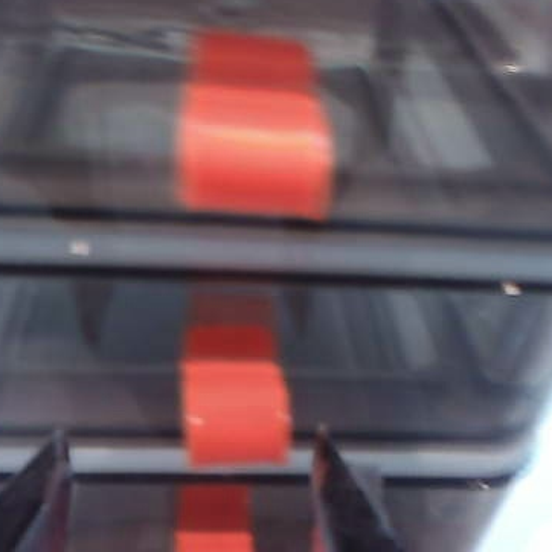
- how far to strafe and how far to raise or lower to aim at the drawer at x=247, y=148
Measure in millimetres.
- right 8 mm / up 44 mm
